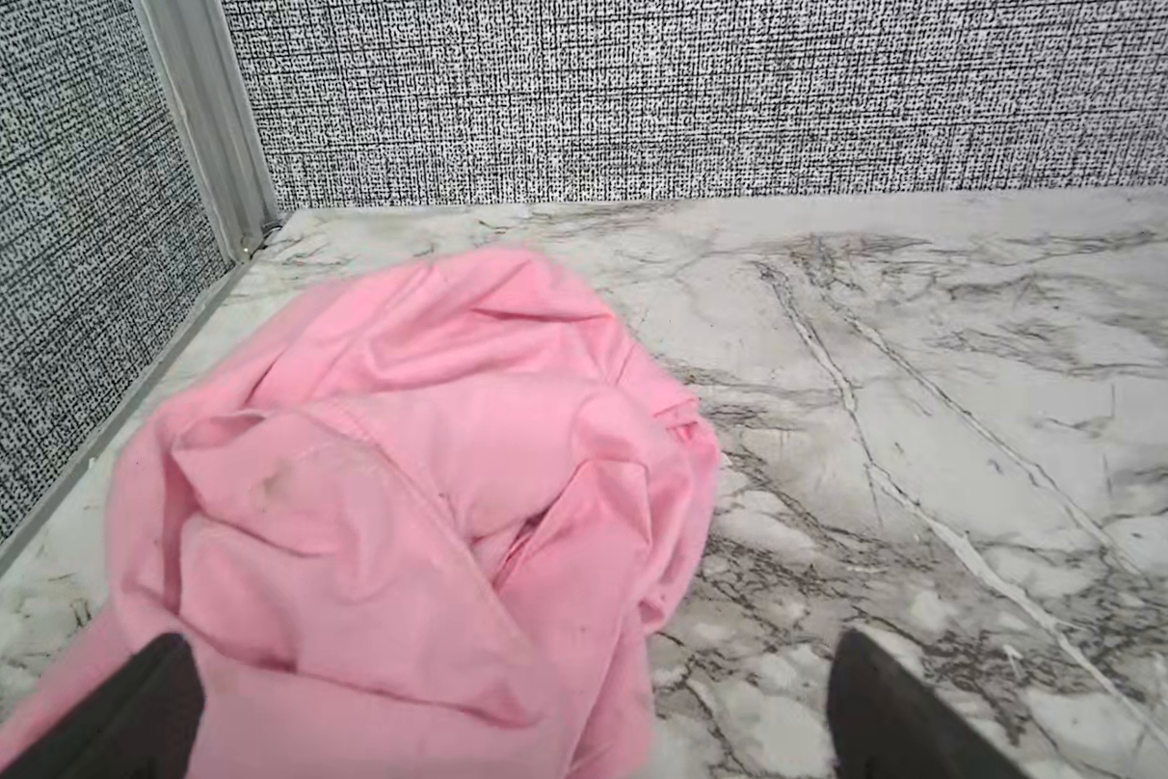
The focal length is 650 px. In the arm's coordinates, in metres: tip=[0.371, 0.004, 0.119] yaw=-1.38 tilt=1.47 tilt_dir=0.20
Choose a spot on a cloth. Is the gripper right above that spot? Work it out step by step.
Cloth: pixel (409, 516)
Spot straight below the gripper: below the image
Gap right in the image ≈ -0.028 m
Gap up in the image ≈ 0.075 m
Image right, in the arm's axes = (cos(yaw), sin(yaw)) = (cos(-1.38), sin(-1.38)) = (0.190, -0.982)
Image up, in the arm's axes = (-sin(yaw), cos(yaw)) = (0.982, 0.190)
Move = gap right × image right + gap up × image up = -0.028 × (0.190, -0.982) + 0.075 × (0.982, 0.190) = (0.068, 0.042) m
New position = tip + move = (0.371, 0.004) + (0.068, 0.042) = (0.439, 0.046) m
Distance to move = √(0.068² + 0.042²) = 0.080 m
Lined up (within 0.02 m)? 0.080 ≥ 0.02, so no
